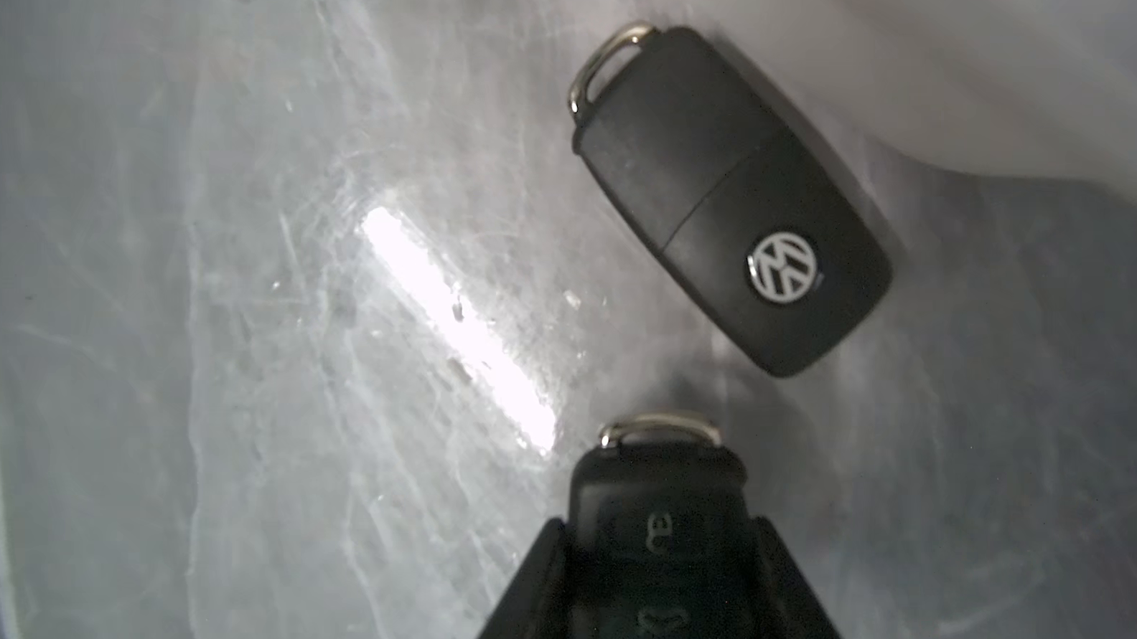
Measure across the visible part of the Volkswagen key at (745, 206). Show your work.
Physical span ≈ 7.1 cm
Opposite edges: (603, 44), (853, 330)
Apparent span = √((853 − 603)² + (330 − 44)²) = 380 px
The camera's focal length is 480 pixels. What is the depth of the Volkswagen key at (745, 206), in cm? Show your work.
Depth = focal length × physical span ÷ apparent span = 480 × 7.1 ÷ 380 = 9.0 cm
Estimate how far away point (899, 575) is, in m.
0.108
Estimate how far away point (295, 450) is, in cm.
10.9
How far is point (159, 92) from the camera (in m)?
0.102
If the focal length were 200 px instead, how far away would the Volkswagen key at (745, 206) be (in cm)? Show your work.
Depth = focal length × physical span ÷ apparent span = 200 × 7.1 ÷ 380 = 3.7 cm
